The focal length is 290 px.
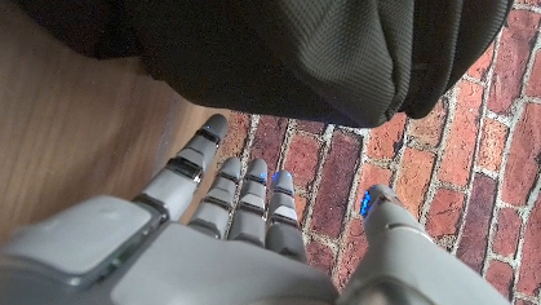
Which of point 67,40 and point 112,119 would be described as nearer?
point 67,40

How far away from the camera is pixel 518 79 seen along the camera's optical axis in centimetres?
54.9

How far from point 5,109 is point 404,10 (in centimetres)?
15.0

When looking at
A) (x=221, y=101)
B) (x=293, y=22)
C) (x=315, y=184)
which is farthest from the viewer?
(x=315, y=184)

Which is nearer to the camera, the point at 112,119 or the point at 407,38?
the point at 407,38

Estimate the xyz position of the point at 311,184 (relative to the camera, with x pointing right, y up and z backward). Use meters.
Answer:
(0.077, -0.055, -0.526)

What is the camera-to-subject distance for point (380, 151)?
52.9 centimetres

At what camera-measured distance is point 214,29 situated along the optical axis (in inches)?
4.31

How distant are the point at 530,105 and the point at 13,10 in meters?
0.730

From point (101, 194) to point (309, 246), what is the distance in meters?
0.412

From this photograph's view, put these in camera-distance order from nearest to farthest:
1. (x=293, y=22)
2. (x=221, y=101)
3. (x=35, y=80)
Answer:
(x=293, y=22) → (x=35, y=80) → (x=221, y=101)

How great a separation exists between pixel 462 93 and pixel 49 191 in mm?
622

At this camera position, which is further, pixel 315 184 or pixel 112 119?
pixel 315 184

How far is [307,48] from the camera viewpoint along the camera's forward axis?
0.094 meters

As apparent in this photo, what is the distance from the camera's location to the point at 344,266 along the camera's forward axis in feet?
1.710

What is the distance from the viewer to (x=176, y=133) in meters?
0.273

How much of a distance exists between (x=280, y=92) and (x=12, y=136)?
0.343 ft

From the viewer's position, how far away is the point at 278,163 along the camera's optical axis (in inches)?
20.67

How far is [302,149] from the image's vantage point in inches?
20.79

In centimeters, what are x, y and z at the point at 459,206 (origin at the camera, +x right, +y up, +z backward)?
(35.3, -9.3, -52.3)

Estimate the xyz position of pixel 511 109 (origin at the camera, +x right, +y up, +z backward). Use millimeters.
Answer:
(463, 75, -547)

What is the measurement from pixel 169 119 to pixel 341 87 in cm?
18.1

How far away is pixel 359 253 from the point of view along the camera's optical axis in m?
0.522
